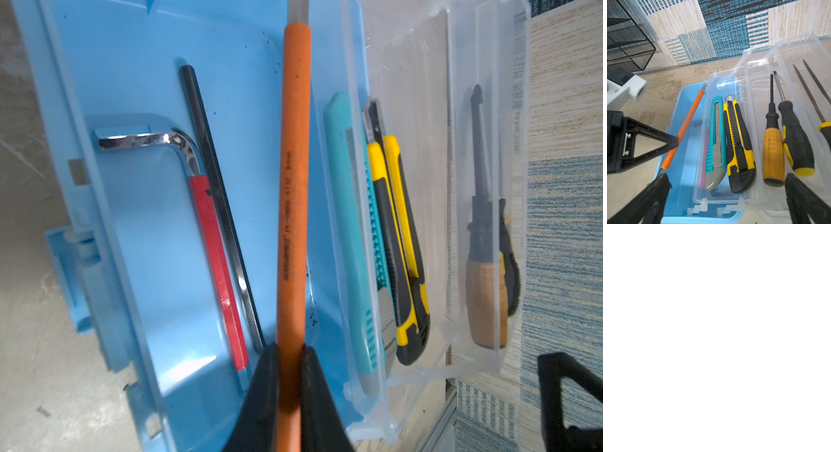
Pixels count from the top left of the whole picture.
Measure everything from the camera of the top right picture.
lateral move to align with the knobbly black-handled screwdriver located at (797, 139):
Right: 7.3 centimeters
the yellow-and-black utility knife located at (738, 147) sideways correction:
Right: 1.9 centimeters
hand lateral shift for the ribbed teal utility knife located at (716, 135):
Left: 1.5 centimeters
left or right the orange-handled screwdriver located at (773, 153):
Right
